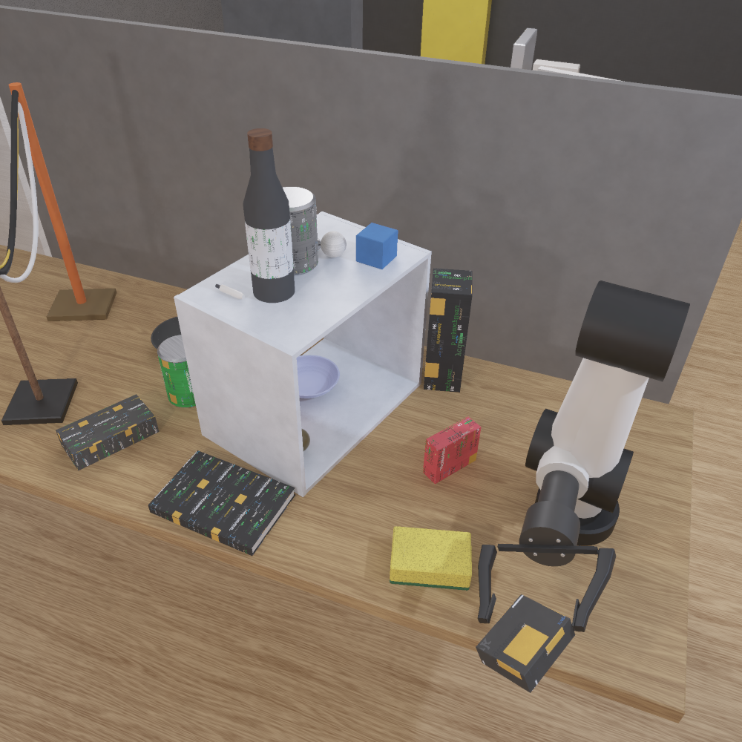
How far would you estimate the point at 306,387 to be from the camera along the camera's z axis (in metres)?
1.234

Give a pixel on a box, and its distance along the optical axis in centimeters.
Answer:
(447, 329), 116.0 centimeters

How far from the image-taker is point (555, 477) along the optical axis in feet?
2.991

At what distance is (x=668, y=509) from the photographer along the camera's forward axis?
104.8cm

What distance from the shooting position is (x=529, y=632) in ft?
2.408

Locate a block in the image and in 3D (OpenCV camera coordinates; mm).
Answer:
[376,245], at (8, -185, 1021)

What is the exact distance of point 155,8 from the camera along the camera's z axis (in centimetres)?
421.2

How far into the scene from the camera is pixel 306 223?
97.9cm

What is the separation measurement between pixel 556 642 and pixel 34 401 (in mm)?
937

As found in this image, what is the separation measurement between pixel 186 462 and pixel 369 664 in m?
0.811

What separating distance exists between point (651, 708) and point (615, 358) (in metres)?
0.436

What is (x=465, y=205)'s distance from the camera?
1470 millimetres

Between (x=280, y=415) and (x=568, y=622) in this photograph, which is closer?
(x=568, y=622)

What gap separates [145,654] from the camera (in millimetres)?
1626

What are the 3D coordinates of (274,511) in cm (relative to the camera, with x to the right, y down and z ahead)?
(-14.1, 20.6, 101.3)

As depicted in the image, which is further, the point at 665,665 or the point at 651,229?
the point at 651,229

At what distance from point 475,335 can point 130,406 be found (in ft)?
2.766

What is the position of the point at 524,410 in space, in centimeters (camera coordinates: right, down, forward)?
(26.9, 7.0, 121.2)

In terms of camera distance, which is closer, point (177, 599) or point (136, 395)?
point (136, 395)
